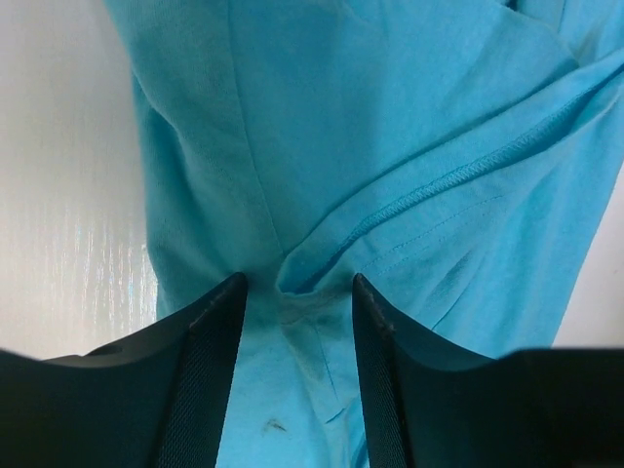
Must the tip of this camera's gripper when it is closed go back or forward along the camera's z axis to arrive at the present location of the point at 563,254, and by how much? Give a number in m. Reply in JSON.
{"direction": "forward", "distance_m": 0.041}

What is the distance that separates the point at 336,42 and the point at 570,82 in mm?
89

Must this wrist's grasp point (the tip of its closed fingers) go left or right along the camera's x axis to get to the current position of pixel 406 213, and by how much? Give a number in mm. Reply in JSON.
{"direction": "right", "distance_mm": 44}

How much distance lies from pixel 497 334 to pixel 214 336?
160mm

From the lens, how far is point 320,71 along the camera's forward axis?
130 millimetres

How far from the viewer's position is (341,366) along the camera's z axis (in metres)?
0.162

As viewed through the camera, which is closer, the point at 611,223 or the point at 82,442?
the point at 82,442

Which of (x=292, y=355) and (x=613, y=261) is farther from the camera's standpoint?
(x=613, y=261)

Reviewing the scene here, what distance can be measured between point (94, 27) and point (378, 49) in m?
0.093

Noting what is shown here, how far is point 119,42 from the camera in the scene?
0.122 meters

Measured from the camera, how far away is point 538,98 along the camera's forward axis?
14.1 cm

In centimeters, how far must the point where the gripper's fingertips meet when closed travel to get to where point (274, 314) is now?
1.6

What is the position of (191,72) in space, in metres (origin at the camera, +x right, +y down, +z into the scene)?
(-0.035, -0.049, 0.112)

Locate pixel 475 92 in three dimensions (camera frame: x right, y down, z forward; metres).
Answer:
(0.061, -0.054, 0.142)

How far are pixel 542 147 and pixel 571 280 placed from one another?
87mm

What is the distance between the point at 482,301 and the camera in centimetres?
18.9

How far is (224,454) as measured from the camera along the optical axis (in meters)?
0.178

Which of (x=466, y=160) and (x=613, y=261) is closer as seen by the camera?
(x=466, y=160)

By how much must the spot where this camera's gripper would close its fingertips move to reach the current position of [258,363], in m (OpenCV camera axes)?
(-0.016, 0.036, 0.011)

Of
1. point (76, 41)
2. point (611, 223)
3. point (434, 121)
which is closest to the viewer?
point (76, 41)

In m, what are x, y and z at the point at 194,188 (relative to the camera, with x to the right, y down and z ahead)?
(-0.041, -0.017, 0.132)

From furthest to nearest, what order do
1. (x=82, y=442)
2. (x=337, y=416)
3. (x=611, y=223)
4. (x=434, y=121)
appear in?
(x=611, y=223) → (x=337, y=416) → (x=434, y=121) → (x=82, y=442)

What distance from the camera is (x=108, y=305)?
0.151 metres

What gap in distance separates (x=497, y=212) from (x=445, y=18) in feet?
0.254

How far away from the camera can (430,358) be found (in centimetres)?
7.1

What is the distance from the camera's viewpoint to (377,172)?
0.492 feet

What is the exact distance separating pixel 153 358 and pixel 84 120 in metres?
0.097
